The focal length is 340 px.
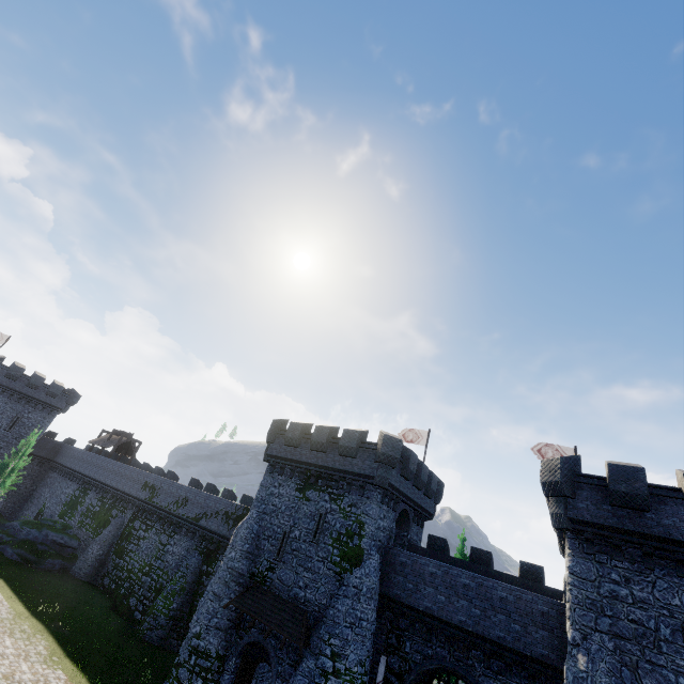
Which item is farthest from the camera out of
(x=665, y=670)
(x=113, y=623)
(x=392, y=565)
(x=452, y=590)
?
(x=113, y=623)

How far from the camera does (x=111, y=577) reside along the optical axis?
32.3m

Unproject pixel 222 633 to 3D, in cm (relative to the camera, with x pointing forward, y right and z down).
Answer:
(2081, -725, 1772)

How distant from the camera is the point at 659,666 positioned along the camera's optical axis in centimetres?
1273

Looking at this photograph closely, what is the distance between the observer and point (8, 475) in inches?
1526

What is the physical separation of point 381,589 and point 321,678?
5.46 metres

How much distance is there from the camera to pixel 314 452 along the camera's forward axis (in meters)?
24.9

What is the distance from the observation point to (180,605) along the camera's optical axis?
26516mm

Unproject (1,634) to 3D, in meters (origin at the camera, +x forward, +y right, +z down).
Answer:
(19.44, -19.35, 16.61)

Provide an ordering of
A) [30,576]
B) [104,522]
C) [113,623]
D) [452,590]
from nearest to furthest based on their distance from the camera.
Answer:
[452,590], [113,623], [30,576], [104,522]

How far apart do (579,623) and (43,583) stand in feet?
127

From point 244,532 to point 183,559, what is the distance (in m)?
10.4

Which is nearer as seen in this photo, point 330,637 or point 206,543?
point 330,637

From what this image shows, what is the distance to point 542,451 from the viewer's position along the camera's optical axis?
26031 mm

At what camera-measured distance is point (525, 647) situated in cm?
1662

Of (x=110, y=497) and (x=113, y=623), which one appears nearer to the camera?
(x=113, y=623)

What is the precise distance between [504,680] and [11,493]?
6144cm

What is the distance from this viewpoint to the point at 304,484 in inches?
961

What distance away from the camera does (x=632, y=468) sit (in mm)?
15531

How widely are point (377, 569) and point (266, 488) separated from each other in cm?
988

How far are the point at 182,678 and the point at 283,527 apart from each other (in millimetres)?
9224

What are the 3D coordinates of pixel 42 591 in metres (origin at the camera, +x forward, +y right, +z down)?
(27.02, -23.68, 19.71)

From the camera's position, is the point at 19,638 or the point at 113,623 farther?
the point at 113,623
